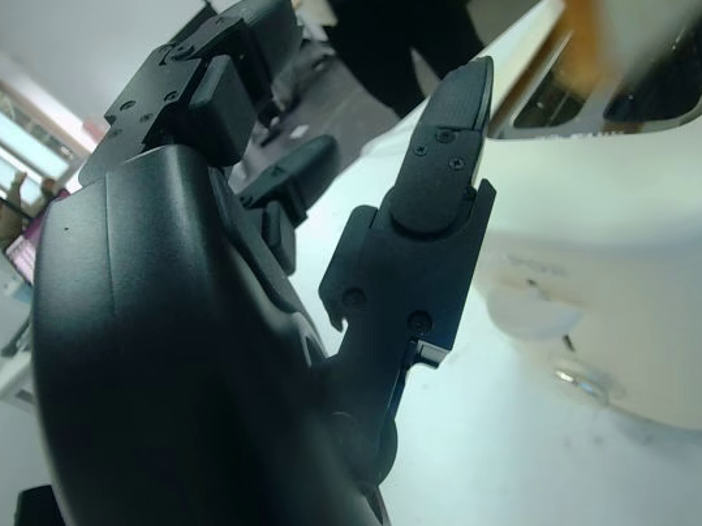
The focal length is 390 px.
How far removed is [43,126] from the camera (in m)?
3.479

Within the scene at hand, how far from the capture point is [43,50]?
3.182 metres

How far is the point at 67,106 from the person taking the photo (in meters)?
3.440

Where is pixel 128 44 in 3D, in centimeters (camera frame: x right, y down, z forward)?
(-191.4, -187.5, 316.0)

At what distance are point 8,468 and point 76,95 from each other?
3.182 m

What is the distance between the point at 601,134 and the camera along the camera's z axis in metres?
0.146

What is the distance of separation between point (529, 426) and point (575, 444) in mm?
26

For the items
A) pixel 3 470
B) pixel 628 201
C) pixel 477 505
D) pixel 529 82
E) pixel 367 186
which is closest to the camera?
pixel 628 201

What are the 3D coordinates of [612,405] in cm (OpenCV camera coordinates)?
(14.8, 8.1, 22.9)

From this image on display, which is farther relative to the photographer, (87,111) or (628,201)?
(87,111)

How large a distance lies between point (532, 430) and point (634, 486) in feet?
0.182

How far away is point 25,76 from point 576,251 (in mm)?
4677

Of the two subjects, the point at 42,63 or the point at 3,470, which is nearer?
the point at 3,470

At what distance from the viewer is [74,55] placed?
3.211 metres

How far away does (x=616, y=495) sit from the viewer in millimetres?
209

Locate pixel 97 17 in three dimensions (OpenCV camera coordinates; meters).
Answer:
(-2.130, -2.059, 3.050)

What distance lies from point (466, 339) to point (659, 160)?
20.8 centimetres

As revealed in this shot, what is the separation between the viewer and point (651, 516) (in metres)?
0.195

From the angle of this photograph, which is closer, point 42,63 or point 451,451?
point 451,451

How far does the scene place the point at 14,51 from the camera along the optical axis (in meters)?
3.173

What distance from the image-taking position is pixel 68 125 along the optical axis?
3500 mm

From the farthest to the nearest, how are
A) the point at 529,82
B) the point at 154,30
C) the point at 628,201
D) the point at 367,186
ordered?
the point at 154,30 → the point at 367,186 → the point at 529,82 → the point at 628,201

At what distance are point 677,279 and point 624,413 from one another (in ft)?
0.463
